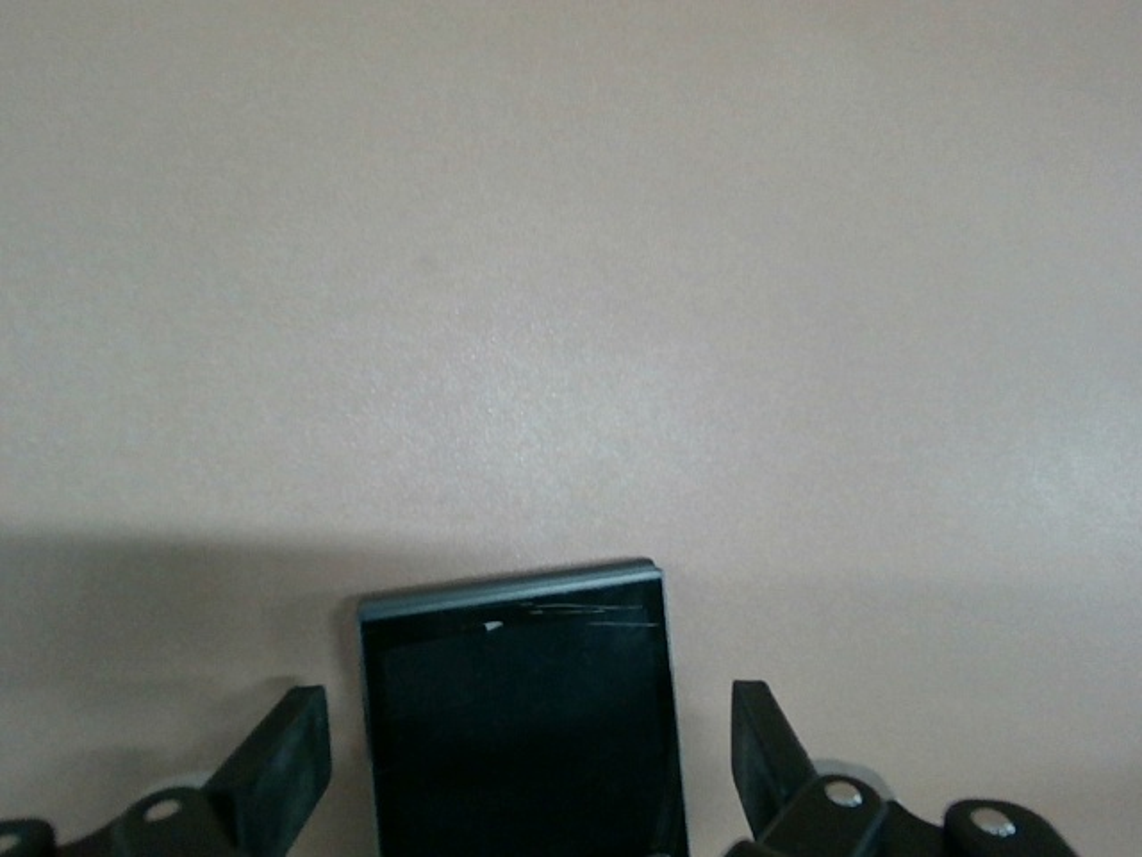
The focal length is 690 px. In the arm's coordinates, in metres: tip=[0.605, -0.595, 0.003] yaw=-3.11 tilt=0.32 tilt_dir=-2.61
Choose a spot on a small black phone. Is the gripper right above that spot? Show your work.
Small black phone: pixel (521, 716)
Going straight down, the gripper lands at: (532, 697)
Offset right in the image: about -0.003 m
Offset up in the image: about -0.004 m
Image right, in the arm's axes = (cos(yaw), sin(yaw)) = (cos(-3.11), sin(-3.11)) = (-1.000, -0.032)
Image up, in the arm's axes = (-sin(yaw), cos(yaw)) = (0.032, -1.000)
Move = offset right * image right + offset up * image up = -0.003 * (-1.000, -0.032) + (-0.004) * (0.032, -1.000) = (0.003, 0.004) m
New position = tip + move = (0.605, -0.595) + (0.003, 0.004) = (0.608, -0.591) m
Distance to move = sqrt(0.003^2 + 0.004^2) = 0.005 m
Lined up (within 0.02 m)? 0.005 < 0.02, so yes
